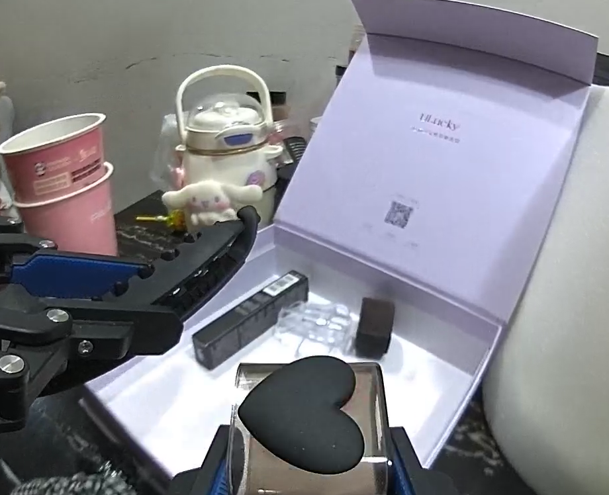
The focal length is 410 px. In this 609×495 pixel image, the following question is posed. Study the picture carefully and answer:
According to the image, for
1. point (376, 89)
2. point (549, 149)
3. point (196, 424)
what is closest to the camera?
point (196, 424)

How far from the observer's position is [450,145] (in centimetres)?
31.3

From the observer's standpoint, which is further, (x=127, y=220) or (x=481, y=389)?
(x=127, y=220)

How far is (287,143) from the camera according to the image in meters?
0.519

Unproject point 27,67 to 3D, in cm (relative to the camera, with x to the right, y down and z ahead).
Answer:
(-73.6, -53.2, 84.7)

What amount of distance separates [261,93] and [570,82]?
295 millimetres

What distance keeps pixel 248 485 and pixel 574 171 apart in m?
0.294

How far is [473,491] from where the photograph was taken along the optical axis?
210mm

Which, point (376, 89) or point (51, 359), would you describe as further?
point (376, 89)

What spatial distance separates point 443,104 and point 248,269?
0.227 meters

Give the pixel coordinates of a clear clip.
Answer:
(321,320)

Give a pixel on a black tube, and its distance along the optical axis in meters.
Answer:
(248, 317), 0.307 meters

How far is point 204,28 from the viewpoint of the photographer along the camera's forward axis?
1.995 ft

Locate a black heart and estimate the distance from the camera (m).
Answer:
(304, 416), 0.095 m

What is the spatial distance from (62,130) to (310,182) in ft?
0.744

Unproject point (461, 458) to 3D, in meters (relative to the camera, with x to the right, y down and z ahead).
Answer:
(0.107, 0.138, 0.232)

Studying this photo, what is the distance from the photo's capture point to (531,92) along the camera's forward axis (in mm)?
289

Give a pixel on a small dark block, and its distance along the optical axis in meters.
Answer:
[374,327], 0.292 meters

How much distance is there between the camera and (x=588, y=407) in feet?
0.589

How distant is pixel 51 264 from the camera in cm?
13.5

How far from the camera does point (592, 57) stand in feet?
0.781
